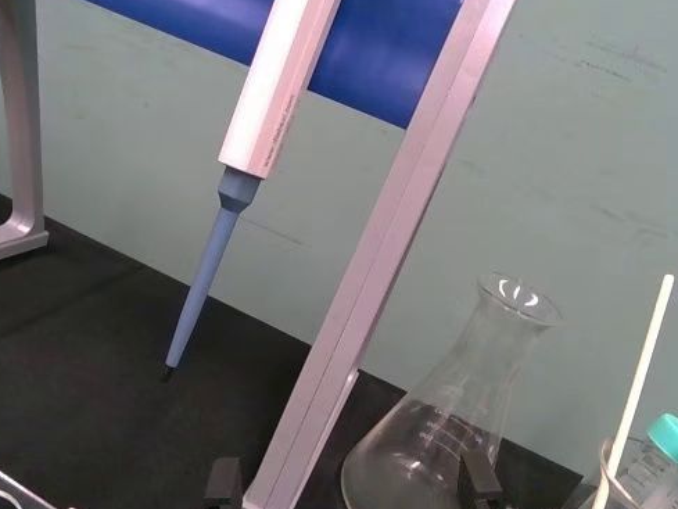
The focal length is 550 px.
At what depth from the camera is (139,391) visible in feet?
1.079

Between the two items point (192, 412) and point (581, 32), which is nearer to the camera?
point (192, 412)

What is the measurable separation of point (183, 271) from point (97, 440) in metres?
0.511

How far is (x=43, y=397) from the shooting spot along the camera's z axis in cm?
29.9

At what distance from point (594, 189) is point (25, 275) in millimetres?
551

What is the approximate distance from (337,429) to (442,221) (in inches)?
13.86

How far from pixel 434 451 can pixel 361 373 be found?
0.171m

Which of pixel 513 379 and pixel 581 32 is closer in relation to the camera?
pixel 513 379

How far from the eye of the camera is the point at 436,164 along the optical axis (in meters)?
0.242

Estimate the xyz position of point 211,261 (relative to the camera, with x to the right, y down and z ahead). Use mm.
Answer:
(-59, 3, 252)

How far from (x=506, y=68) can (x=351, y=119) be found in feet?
0.583

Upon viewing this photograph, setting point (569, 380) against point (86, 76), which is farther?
point (86, 76)

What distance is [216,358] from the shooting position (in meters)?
0.386

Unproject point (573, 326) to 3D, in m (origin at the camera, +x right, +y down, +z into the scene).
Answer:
(0.271, 0.084, 0.637)

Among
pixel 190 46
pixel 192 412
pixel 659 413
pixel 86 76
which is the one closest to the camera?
pixel 192 412

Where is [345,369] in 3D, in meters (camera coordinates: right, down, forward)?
(0.003, 0.054, 0.254)

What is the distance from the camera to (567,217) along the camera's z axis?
61.1cm

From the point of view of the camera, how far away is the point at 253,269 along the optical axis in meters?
0.745

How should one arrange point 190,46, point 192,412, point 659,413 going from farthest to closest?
point 190,46 > point 659,413 > point 192,412

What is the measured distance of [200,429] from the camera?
31.9 cm

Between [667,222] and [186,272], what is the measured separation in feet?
1.970

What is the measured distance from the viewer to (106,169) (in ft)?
2.539

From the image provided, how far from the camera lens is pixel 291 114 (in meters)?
0.245
